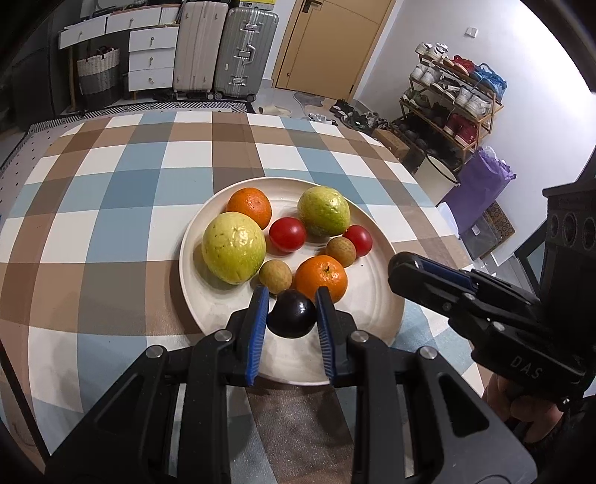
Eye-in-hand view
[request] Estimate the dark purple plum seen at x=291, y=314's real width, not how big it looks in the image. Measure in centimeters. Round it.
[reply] 2 centimeters
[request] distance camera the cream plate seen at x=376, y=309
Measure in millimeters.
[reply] 191 millimeters
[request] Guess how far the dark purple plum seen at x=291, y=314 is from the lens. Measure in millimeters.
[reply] 109 millimeters
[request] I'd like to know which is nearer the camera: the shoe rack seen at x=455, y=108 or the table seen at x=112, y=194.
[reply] the table
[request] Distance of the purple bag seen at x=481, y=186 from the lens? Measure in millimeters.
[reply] 926 millimeters
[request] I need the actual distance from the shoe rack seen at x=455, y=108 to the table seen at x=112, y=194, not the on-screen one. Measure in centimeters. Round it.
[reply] 164 centimeters
